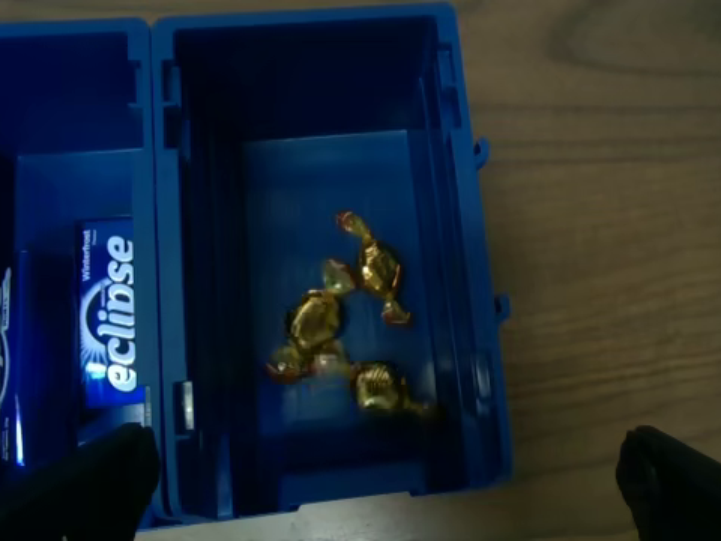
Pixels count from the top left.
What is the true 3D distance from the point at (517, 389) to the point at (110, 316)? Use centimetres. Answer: 17.8
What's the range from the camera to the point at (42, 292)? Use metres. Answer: 0.195
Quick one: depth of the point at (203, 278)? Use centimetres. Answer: 16.9
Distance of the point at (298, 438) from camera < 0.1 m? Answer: No.
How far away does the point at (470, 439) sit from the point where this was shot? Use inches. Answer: 6.7
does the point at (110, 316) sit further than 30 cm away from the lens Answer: No.
